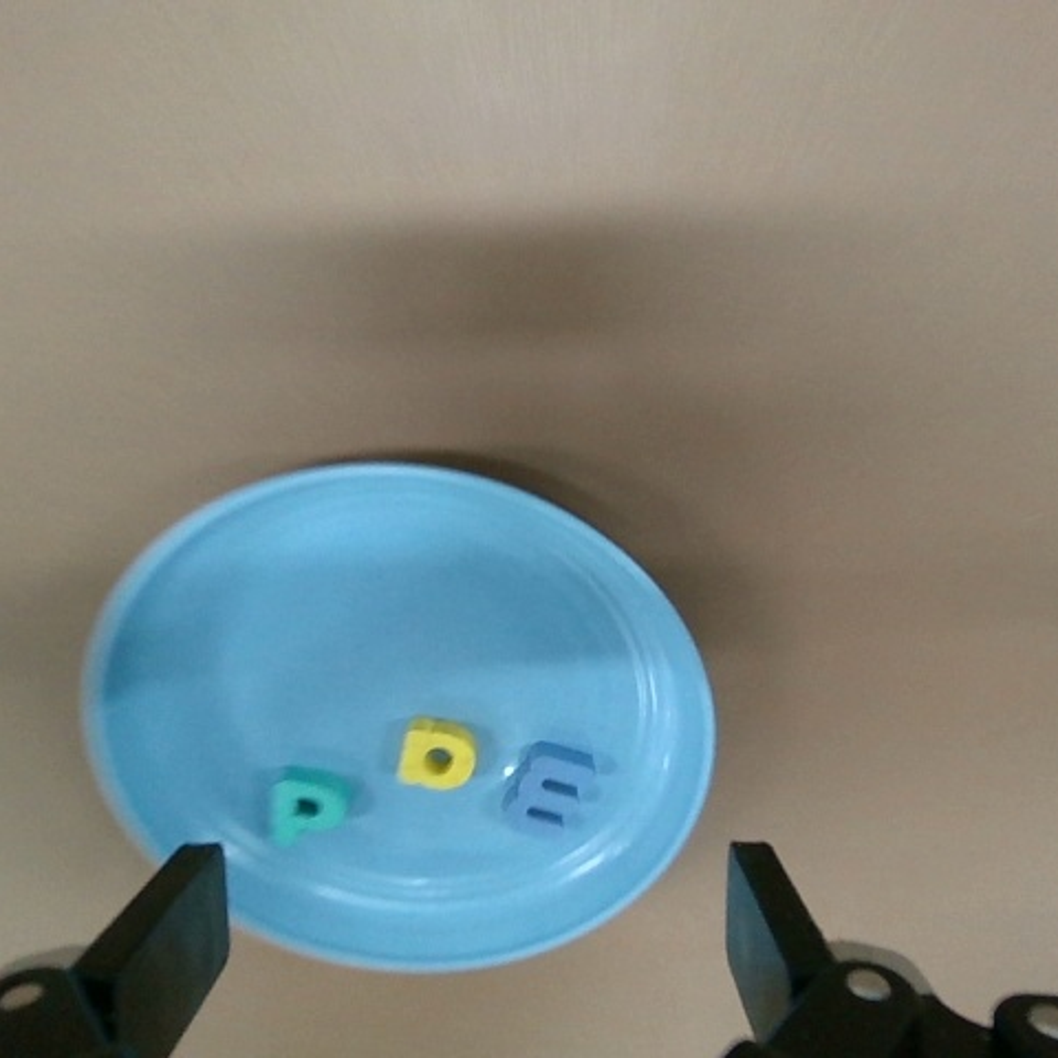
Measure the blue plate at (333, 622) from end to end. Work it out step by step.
Physical size ≈ 19.6 cm
Opposite edges: (84, 716), (710, 716)
Apparent size = 710 - 84 = 626 px
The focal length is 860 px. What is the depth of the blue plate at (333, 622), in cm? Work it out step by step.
Distance from the camera = focal length * physical size / apparent size = 860 * 19.6 / 626 = 26.9 cm
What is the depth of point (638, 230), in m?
0.233
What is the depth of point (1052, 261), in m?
0.236
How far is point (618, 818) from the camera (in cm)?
30.1
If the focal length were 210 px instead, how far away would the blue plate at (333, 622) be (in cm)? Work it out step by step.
Distance from the camera = focal length * physical size / apparent size = 210 * 19.6 / 626 = 6.6 cm
